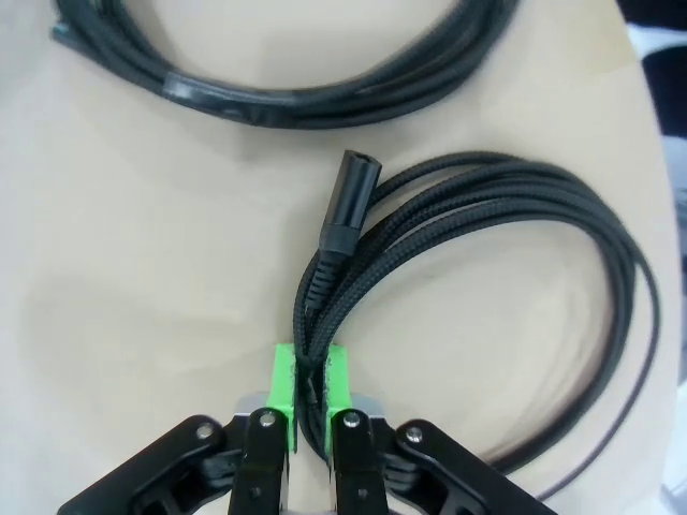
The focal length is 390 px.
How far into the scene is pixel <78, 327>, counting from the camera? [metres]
0.144 m
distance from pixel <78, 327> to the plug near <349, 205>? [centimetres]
13.0 cm
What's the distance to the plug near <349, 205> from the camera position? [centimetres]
11.9 cm
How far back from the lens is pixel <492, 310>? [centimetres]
15.2 cm
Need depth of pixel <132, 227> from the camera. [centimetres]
13.2 cm
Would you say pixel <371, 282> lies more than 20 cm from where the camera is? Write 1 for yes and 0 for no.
0
